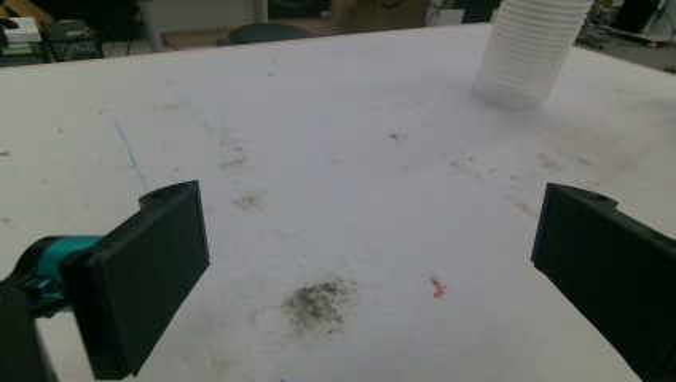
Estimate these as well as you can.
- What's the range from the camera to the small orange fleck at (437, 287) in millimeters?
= 157
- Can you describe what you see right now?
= I see my two open black gripper fingers over a stained white table, with a stack of translucent white cups toward the back right and a cluttered room behind it.
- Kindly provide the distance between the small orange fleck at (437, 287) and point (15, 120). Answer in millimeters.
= 292
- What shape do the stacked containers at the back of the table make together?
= Together they make a tall, roughly cylindrical column with a ridged side.
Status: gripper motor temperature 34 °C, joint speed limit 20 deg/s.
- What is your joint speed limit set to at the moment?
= 20 deg/s
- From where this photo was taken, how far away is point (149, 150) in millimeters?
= 221
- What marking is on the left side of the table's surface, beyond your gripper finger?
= There is a thin blue line drawn on the surface.
